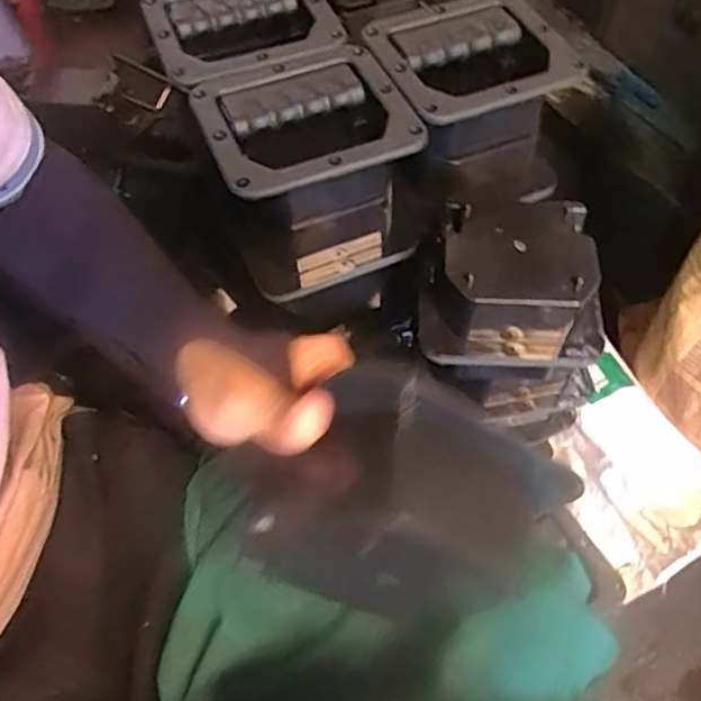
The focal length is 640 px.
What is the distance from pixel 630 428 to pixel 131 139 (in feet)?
2.57

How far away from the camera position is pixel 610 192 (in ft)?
3.96

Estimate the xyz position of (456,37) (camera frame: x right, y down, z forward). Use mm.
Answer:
(92, -268, 555)

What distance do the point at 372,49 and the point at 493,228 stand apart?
18.4cm

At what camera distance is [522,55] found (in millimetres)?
566

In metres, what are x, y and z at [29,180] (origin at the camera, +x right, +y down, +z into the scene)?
(-0.203, -0.108, 0.419)

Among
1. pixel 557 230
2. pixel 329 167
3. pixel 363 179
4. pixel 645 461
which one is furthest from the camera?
pixel 645 461

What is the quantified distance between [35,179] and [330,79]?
234 millimetres

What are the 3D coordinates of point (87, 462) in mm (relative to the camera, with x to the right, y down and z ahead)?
(-198, 84, 489)

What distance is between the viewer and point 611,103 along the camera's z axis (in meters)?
1.25

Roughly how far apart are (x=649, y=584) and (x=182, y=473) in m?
0.61

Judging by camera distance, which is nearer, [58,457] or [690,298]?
[58,457]

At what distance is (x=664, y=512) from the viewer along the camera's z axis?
76.0 cm

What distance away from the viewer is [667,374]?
818mm

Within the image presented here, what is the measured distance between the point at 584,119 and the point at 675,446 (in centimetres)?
76.4

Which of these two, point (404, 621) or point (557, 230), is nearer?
point (404, 621)

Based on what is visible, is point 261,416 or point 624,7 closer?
point 261,416

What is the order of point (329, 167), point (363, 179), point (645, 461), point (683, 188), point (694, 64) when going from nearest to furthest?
point (329, 167) < point (363, 179) < point (645, 461) < point (683, 188) < point (694, 64)

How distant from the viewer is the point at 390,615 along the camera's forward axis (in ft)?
1.10

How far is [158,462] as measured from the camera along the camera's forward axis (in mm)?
498

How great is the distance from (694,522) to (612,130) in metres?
0.81

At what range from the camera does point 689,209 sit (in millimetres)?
1108

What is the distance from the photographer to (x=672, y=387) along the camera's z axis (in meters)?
0.83
